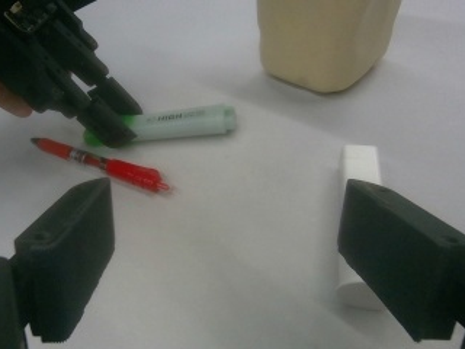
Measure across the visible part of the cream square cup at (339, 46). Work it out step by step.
Physical size ~ 9.6 cm
Opposite edges: (260, 46), (387, 46)
Size in the image = 387 - 260 = 127 px
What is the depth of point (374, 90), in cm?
24.3
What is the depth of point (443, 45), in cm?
26.6
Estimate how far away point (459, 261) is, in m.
0.06
